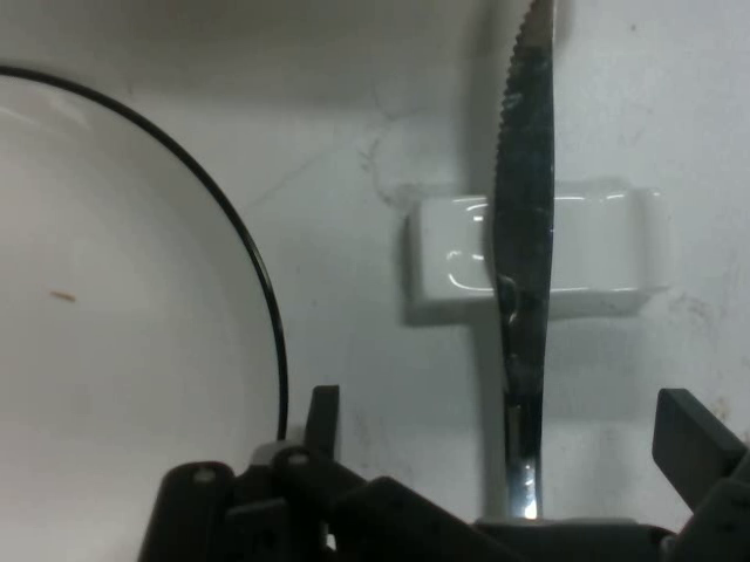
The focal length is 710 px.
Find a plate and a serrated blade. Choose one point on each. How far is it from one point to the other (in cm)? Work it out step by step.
Plate: at (144, 363), depth ≈ 20.4 cm
Serrated blade: at (524, 180), depth ≈ 20.0 cm
Difference across the image ≈ 12.0 cm
Depth difference = 20.4 − 20.0 = 0.4 cm
Distance = √(difference across the image² + depth difference²) = √(12.0² + 0.4²) = 12.0 cm
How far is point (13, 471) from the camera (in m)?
0.20
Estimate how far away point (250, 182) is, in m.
0.22
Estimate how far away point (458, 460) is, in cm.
20.5
